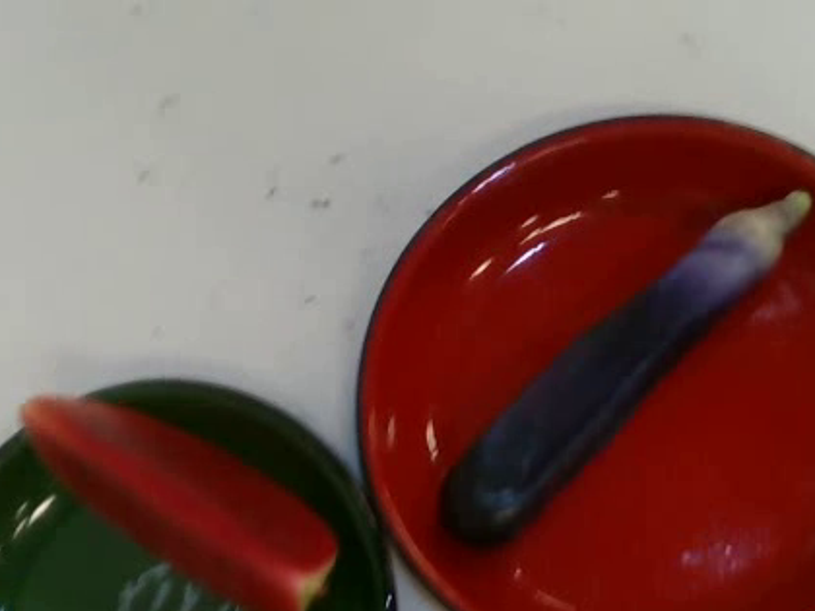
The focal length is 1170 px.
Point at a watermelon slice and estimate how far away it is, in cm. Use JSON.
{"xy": [181, 503], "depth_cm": 46.6}
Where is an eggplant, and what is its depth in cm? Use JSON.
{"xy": [606, 379], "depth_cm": 49.5}
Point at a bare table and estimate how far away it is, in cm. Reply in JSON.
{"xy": [129, 194], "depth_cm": 59.3}
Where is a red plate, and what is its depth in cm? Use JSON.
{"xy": [771, 544], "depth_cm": 50.0}
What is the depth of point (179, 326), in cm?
57.2
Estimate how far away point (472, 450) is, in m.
0.495
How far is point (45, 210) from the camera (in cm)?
59.9
